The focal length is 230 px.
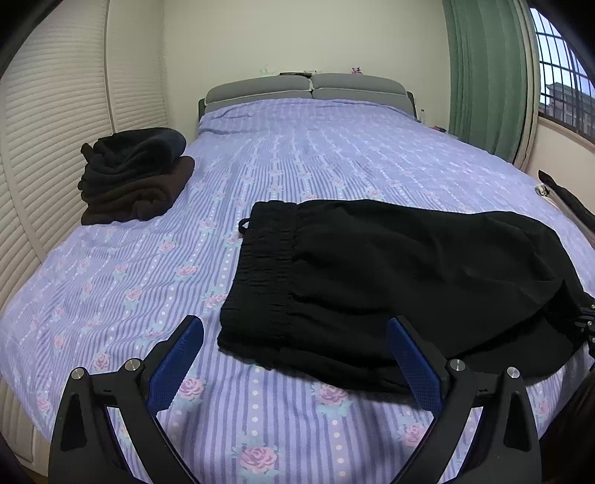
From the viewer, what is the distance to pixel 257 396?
128 millimetres

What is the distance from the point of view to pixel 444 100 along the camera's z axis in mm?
1658

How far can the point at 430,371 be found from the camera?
0.062 meters

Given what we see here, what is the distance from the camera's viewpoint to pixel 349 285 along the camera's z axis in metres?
0.159

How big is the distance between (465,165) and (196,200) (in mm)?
672

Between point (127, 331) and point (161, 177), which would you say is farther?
point (161, 177)

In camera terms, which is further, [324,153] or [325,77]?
[325,77]

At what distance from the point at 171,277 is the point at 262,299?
126 mm

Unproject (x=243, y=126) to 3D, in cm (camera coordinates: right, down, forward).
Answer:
(-28.9, -72.2, 114.1)

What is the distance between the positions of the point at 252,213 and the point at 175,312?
12.1 centimetres

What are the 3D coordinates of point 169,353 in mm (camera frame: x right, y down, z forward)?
(-49, 39, 73)

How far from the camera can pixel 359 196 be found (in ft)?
1.049

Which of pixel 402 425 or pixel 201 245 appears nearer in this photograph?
pixel 402 425

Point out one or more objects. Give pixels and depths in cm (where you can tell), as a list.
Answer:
- purple floral bed sheet (298,160): 46.9 cm
- grey headboard (309,89): 154.5 cm
- louvered closet doors (48,149)

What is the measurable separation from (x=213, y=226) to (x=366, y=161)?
1.128 feet

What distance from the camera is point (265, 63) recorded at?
1.535 meters

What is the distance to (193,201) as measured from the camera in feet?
1.154

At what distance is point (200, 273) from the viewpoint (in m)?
0.222
